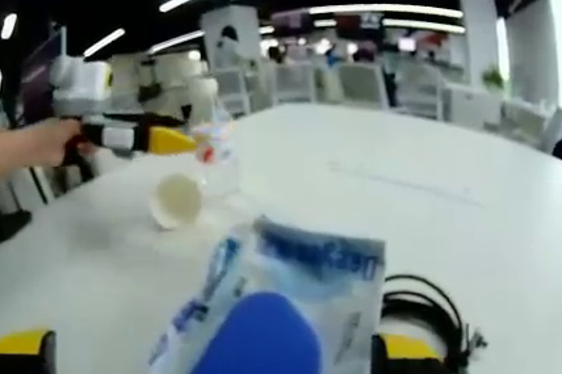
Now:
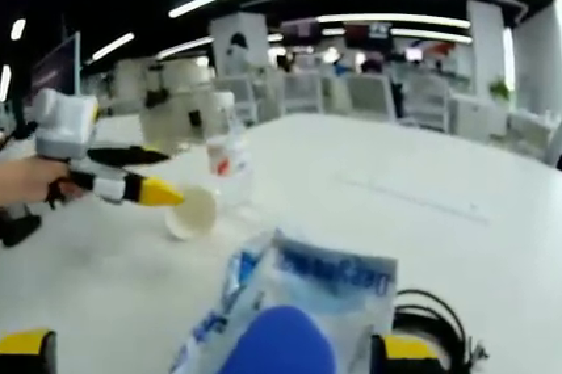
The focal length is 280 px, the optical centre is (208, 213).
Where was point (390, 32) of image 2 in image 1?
[382, 22]
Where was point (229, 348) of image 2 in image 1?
[209, 336]
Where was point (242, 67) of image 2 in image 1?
[233, 59]
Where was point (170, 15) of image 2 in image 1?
[160, 9]
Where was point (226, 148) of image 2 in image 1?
[211, 136]
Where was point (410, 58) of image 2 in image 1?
[402, 48]
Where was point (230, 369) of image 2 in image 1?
[210, 358]
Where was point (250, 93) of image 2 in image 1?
[242, 85]
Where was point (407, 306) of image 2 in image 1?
[399, 292]
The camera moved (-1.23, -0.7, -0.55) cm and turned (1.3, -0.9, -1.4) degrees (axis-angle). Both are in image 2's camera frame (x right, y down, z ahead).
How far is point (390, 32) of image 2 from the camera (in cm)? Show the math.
Same point in image 1: (382, 22)
Lens distortion: too large to triangulate
Estimated depth ≈ 215.6 cm
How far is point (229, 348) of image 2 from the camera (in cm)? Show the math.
Same point in image 1: (209, 336)
Lens distortion: too large to triangulate
Estimated depth ≈ 17.5 cm
